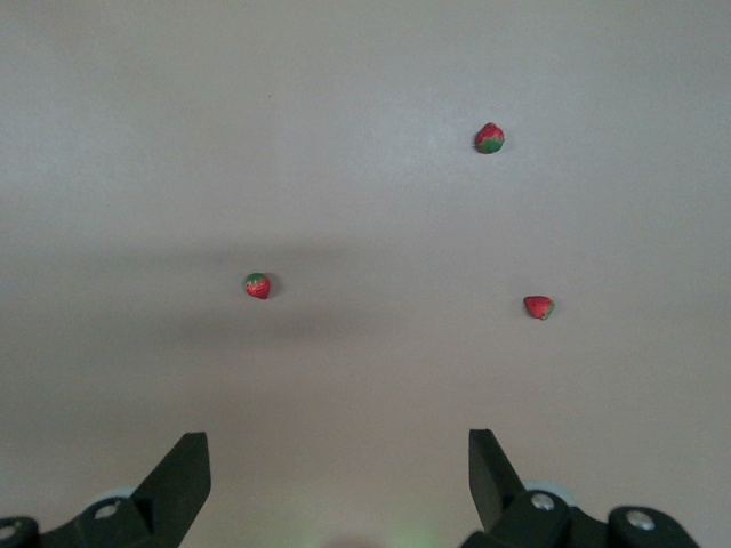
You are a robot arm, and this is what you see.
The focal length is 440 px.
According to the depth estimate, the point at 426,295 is 60.5 centimetres from the camera.
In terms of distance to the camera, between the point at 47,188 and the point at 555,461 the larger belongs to the point at 555,461.
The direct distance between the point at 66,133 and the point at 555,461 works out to 81.9 centimetres.
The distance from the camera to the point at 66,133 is 55.8 centimetres.
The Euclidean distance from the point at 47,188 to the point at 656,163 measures 79.3 centimetres.
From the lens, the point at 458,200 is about 57.7 centimetres away.
